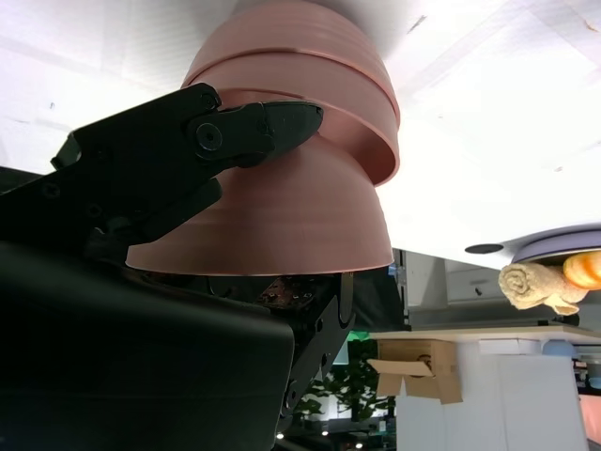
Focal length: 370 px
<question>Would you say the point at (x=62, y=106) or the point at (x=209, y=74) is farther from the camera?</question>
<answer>The point at (x=62, y=106).</answer>
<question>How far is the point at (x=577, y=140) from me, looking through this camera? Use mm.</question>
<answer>316 mm.</answer>
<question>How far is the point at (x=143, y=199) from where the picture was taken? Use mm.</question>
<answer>81 mm.</answer>
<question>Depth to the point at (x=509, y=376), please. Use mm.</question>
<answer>1825 mm.</answer>
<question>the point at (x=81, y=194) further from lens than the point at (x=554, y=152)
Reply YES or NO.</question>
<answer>NO.</answer>
